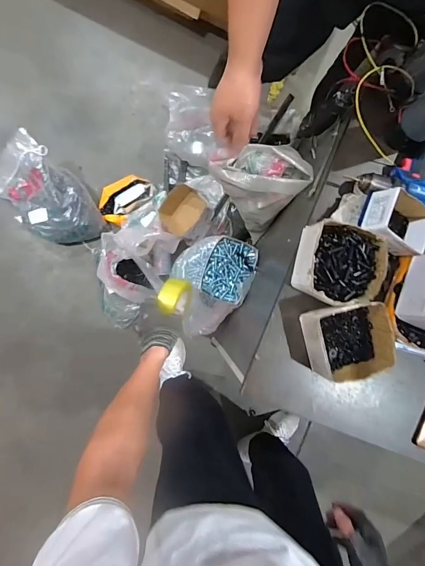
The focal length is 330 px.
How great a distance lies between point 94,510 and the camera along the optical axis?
32.1 cm

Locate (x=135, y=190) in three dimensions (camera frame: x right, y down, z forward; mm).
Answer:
(-278, -336, 1201)

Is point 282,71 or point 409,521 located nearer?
point 282,71

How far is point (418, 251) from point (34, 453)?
144.7 cm

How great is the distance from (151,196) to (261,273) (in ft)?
1.725

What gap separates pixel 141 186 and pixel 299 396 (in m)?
0.967

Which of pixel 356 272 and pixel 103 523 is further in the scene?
pixel 356 272

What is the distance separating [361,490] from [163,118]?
73.43 inches

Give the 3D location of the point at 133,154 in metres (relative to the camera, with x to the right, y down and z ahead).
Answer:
(-0.304, -0.499, 1.284)

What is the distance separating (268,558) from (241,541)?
0.040 meters

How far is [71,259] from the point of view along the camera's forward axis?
126.2cm

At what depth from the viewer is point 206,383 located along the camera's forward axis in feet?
4.356

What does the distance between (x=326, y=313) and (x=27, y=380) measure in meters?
1.211

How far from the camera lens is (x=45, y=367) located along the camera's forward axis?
130.0 cm

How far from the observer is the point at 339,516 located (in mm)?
583

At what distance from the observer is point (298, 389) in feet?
4.048

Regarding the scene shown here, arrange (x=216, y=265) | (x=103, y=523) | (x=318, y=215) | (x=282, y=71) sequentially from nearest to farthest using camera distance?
(x=103, y=523) → (x=318, y=215) → (x=282, y=71) → (x=216, y=265)

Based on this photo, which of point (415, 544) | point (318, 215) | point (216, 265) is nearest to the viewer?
point (318, 215)

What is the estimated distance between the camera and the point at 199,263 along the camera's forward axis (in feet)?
3.245

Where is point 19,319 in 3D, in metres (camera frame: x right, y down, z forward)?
(-0.741, 0.141, 1.273)

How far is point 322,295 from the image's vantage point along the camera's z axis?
23.86 inches

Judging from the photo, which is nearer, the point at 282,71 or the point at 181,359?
the point at 282,71

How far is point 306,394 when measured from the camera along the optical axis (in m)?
1.219
